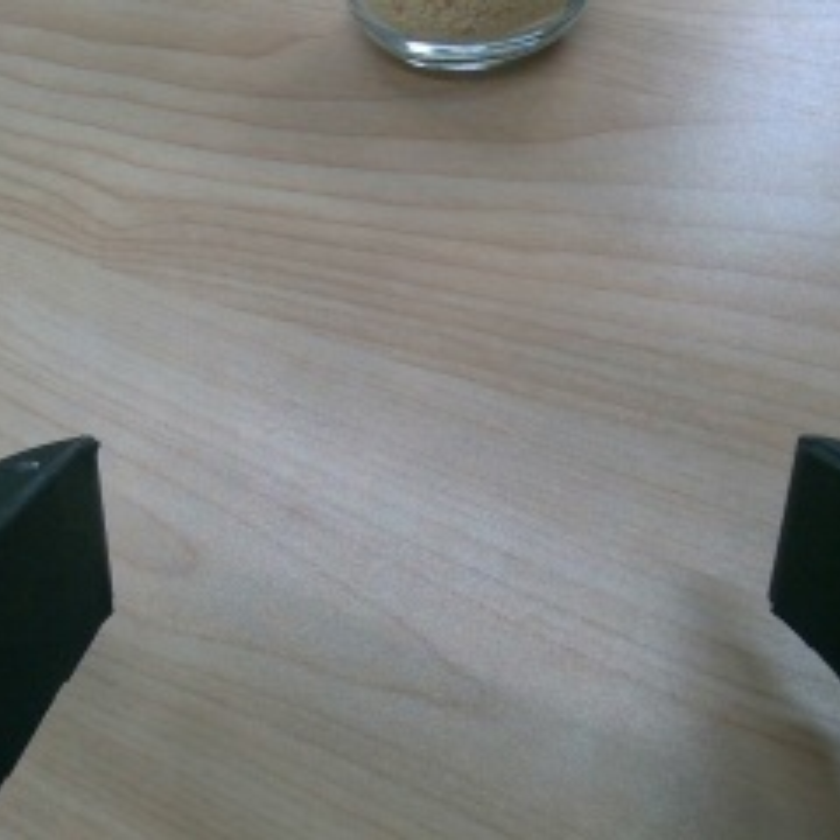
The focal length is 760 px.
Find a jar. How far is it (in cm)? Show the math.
Position in the image: (453, 36)
Endpoints: (369, 35), (558, 35)
Apparent size = 558 - 369 = 189 px
Actual size ≈ 4.3 cm
Depth = focal length × actual size / apparent size = 760 × 4.3 / 189 = 17.3 cm
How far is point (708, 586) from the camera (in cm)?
11.1
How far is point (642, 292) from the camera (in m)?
0.140
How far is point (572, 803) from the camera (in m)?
0.099
